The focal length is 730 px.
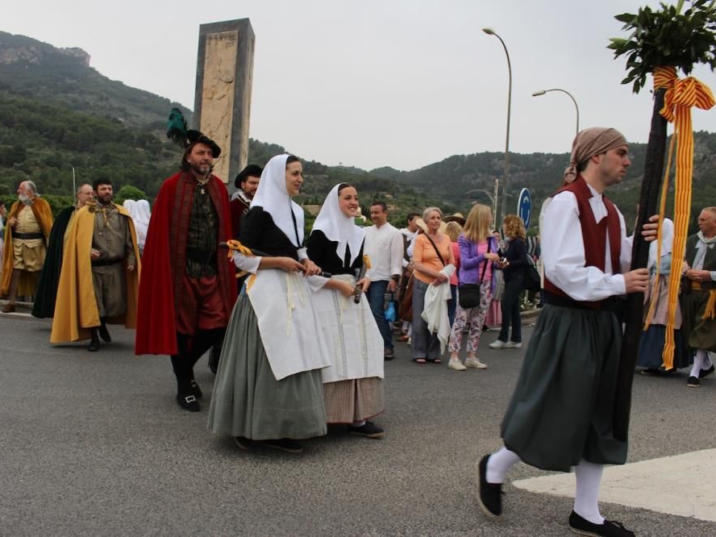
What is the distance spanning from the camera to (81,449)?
186 inches

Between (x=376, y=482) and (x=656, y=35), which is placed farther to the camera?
(x=376, y=482)

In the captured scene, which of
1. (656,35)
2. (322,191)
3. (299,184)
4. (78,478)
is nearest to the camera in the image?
(656,35)

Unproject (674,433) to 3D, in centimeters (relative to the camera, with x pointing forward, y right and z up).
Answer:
(574, 248, -129)

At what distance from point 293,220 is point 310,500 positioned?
2082mm

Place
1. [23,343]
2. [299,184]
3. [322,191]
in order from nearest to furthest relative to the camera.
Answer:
[299,184]
[23,343]
[322,191]

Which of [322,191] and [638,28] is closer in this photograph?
[638,28]

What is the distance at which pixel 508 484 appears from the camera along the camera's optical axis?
167 inches

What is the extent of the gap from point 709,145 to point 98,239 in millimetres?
65748

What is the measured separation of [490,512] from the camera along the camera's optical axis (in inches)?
145

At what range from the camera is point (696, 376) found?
323 inches

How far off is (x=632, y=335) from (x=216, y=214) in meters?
3.80

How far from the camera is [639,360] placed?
8.68 metres

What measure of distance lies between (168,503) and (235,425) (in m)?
1.00

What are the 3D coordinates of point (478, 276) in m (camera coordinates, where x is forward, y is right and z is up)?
(8.88, 1.47, -0.09)

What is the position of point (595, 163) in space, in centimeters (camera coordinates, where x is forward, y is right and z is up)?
(357, 116, 51)

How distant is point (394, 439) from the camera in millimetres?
5298

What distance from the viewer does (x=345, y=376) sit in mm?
5195

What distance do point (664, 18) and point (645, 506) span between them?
98.5 inches

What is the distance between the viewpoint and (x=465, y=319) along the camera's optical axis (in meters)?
8.94

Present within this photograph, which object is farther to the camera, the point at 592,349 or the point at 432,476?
the point at 432,476

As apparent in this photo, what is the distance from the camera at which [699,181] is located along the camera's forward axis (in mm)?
59342

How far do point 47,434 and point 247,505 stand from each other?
199 centimetres
